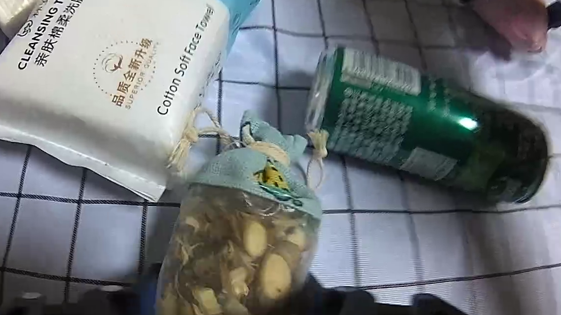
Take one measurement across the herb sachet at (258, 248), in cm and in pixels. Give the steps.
Actual span ≈ 4.9 cm
Edge pixels: (172, 234), (312, 258)
Apparent span = √((312 - 172)² + (258 - 234)²) = 142 px
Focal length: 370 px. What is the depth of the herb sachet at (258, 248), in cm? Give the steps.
Depth = focal length · actual span / apparent span = 370 · 4.9 / 142 = 12.8 cm
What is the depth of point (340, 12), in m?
0.225
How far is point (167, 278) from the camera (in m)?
0.121
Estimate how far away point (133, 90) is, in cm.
13.9
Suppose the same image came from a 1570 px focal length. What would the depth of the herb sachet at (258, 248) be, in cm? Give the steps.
Depth = focal length · actual span / apparent span = 1570 · 4.9 / 142 = 54.2 cm
